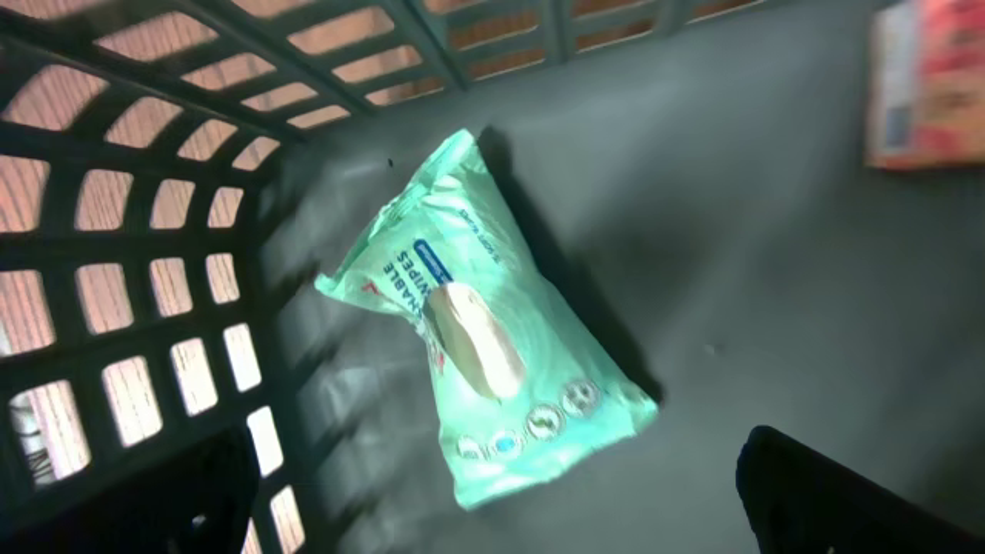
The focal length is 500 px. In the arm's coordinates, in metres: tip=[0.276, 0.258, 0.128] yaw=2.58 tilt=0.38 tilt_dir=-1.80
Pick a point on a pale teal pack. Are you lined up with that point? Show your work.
Pale teal pack: at (439, 239)
Where the gripper would land: (520, 360)
Offset right in the picture ~ -0.028 m
Offset up in the picture ~ 0.039 m
Picture right, in the arm's axes = (cos(yaw), sin(yaw)) = (cos(2.58), sin(2.58)) = (-0.846, 0.533)
Picture up, in the arm's axes = (-sin(yaw), cos(yaw)) = (-0.533, -0.846)
Move = offset right * picture right + offset up * picture up = -0.028 * (-0.846, 0.533) + 0.039 * (-0.533, -0.846) = (0.003, -0.048) m
New position = tip + move = (0.276, 0.258) + (0.003, -0.048) = (0.279, 0.210) m
Length of the move = sqrt(0.003**2 + (-0.048)**2) = 0.048 m
Lined up (within 0.02 m)? 0.048 >= 0.02, so no
